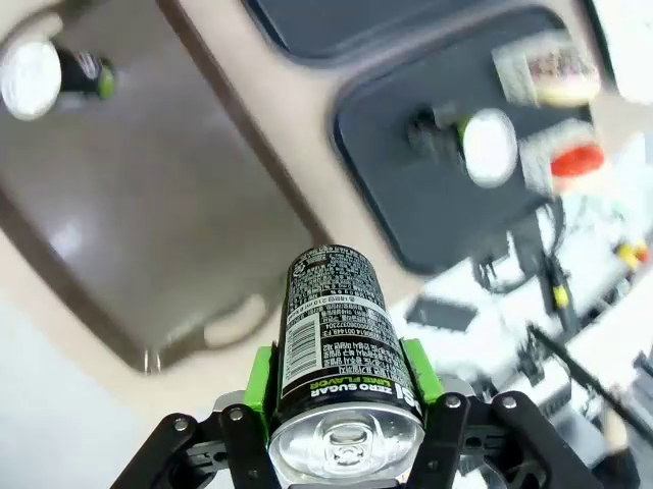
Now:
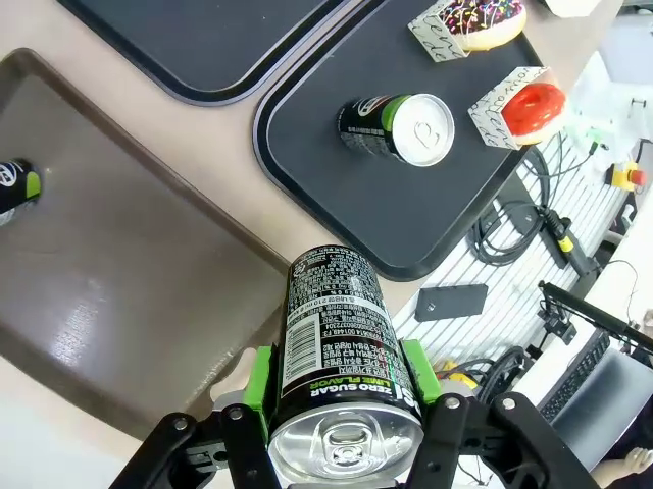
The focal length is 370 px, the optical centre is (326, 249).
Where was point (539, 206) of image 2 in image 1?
[546, 249]
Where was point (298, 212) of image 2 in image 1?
[346, 186]
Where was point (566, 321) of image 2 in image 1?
[538, 364]
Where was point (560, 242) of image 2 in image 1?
[555, 290]
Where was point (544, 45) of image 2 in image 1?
[600, 109]
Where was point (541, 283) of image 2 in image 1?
[528, 321]
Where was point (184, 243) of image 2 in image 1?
[234, 182]
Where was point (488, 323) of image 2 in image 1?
[467, 343]
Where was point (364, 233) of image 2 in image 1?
[396, 224]
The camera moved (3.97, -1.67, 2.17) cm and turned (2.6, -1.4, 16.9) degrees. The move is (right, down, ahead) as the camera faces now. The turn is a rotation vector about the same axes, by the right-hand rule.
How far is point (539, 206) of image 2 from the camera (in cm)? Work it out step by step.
Match in image 1: (546, 249)
Lens distortion: too large to triangulate
Depth by eye ≈ 62.7 cm
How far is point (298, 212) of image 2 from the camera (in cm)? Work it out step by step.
Match in image 1: (346, 186)
Lens distortion: small
With the camera's turn undone = (346, 186) rotated by (-2.6, 1.4, -16.9) degrees = (338, 198)
Disparity in x = 338 - 298 = 40 px
Pixels from centre = 338 - 326 = 12 px
Depth = (focal length × move right - pixels from centre × move ahead) / disparity = (370 × 3.97 - 12 × 2.17) / 40 = (1468.9 - 26.04) / 40 = 1442.86 / 40 = 36.1 cm
